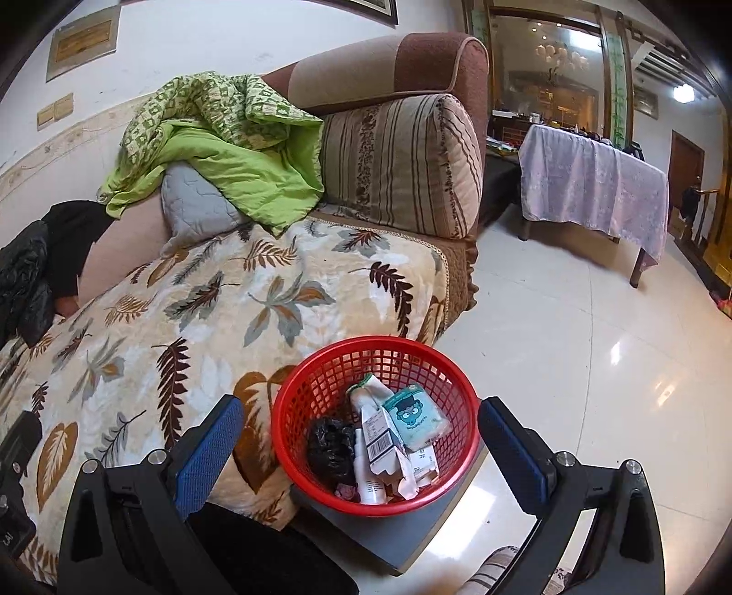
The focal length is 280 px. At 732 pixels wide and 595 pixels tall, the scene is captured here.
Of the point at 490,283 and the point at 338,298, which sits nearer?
the point at 338,298

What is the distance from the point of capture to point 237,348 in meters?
0.345

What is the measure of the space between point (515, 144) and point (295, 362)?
9.486ft

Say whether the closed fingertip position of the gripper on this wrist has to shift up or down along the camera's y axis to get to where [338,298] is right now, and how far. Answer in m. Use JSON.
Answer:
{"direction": "up", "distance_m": 0.063}

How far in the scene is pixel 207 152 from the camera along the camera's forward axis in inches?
24.58

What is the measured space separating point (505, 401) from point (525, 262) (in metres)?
0.926

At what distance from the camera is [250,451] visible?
0.881 ft

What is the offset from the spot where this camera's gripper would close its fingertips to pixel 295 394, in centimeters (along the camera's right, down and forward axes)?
(-7.3, 5.0, 16.7)

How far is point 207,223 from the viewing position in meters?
0.648

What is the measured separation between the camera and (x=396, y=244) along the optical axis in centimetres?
55.3

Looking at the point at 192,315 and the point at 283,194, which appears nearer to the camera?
the point at 192,315

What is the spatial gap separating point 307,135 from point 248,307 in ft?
1.981

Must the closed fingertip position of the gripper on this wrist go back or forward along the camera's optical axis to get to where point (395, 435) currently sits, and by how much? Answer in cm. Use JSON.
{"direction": "forward", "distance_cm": 14.4}

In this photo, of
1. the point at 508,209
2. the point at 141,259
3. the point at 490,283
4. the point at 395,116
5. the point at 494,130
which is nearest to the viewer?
the point at 395,116

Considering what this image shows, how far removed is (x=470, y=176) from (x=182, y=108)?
922 millimetres

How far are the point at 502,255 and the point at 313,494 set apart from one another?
1.521 m

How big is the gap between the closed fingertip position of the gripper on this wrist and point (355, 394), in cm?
23.3

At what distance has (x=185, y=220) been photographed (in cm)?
61.7

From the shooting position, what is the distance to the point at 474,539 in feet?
1.523

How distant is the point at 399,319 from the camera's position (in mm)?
443

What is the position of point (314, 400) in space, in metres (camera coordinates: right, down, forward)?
(-0.057, 0.102, 0.329)

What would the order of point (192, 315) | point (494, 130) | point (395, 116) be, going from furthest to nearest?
point (494, 130)
point (395, 116)
point (192, 315)

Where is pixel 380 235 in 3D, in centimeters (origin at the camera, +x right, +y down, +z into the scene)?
(4.3, -17.3, 58.7)

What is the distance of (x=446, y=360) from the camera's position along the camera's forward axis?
12.01 inches

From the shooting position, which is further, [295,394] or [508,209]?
[508,209]

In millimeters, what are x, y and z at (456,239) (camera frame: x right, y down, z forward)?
(210, -169, 576)

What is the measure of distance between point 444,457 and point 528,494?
0.777 feet
